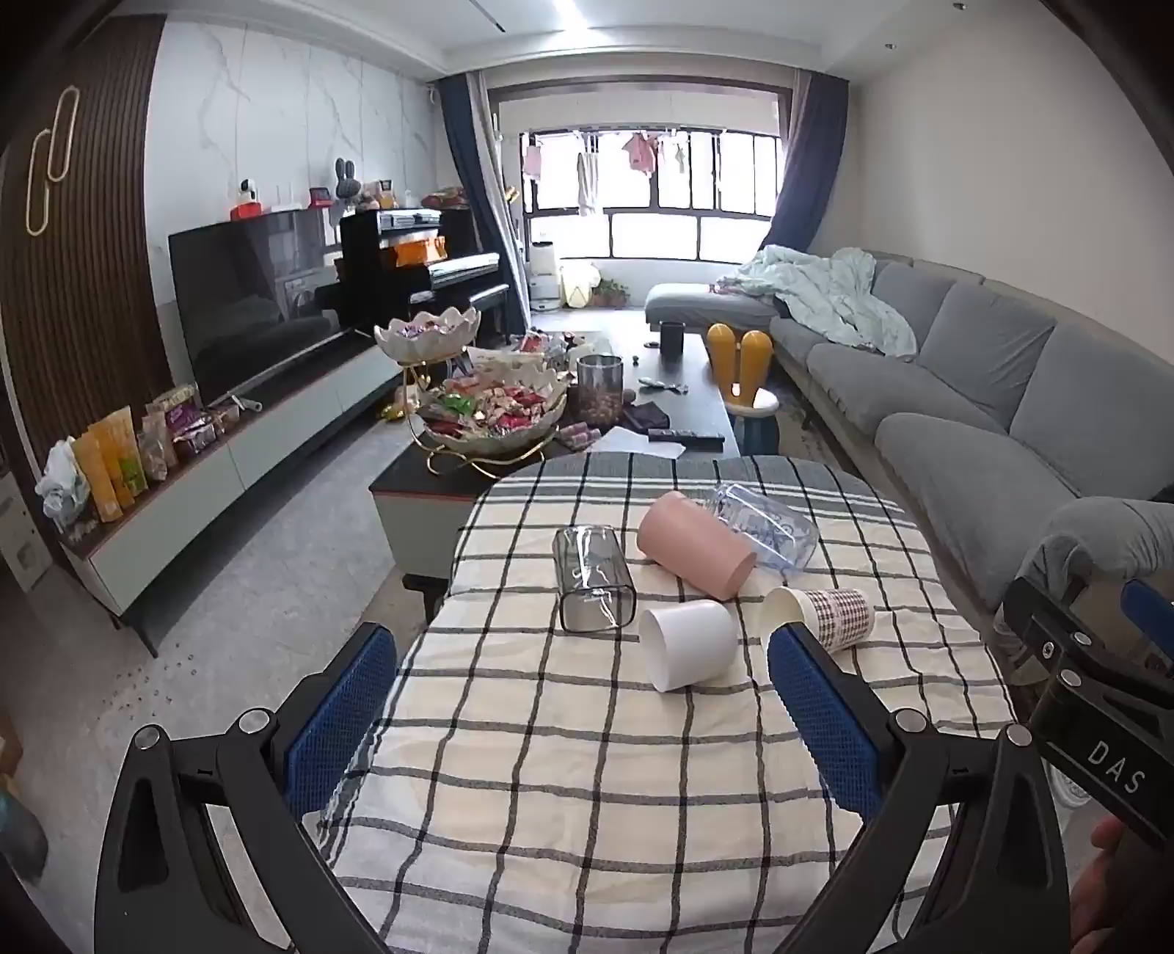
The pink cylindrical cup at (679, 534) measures 7 centimetres across.
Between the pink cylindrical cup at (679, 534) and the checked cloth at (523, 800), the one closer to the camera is the checked cloth.
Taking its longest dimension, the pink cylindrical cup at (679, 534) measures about 12 centimetres.
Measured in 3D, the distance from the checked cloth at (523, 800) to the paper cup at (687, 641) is 17 centimetres.
